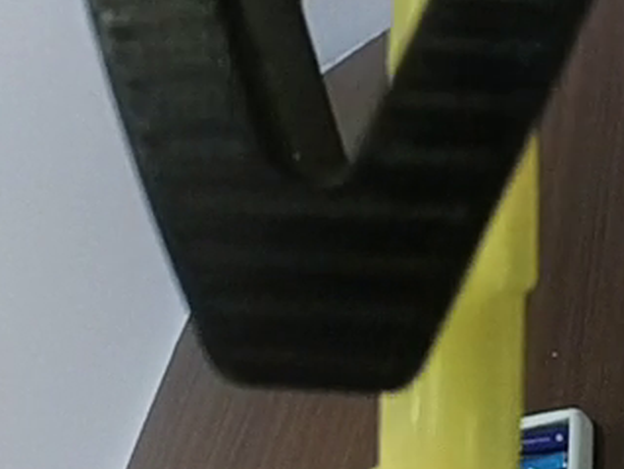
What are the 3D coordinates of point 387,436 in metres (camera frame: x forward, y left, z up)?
(0.069, -0.008, -0.022)

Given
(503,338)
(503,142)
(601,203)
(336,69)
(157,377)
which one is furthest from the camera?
(336,69)

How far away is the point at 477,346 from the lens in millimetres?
64

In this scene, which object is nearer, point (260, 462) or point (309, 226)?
point (309, 226)

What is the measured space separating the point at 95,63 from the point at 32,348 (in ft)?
1.106

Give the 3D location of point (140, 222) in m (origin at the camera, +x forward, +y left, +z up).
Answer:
(0.739, 0.196, 0.012)

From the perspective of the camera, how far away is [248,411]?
47.8cm

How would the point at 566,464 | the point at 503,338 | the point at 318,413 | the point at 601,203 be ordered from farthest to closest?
1. the point at 318,413
2. the point at 601,203
3. the point at 566,464
4. the point at 503,338

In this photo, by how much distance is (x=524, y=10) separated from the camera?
0.037m

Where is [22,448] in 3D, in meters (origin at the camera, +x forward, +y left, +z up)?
(0.612, 0.300, -0.214)

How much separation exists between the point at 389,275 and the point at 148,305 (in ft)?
2.313

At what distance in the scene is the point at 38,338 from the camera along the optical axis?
2.131 feet

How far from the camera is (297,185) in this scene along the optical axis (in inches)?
1.64

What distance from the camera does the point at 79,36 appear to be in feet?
2.472

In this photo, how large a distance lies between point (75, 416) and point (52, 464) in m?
0.056

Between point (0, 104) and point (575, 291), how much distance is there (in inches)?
25.47

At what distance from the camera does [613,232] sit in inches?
10.87

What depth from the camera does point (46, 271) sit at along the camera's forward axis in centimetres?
67.1

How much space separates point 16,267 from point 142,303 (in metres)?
0.144

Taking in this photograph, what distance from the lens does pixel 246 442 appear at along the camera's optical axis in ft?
1.494

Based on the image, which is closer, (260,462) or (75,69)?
(260,462)

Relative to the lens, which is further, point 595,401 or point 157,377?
point 157,377
